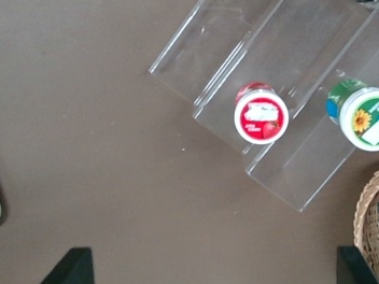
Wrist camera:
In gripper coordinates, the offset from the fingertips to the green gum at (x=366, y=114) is 4.5 inches right, 0.8 inches up and 8.1 inches forward.
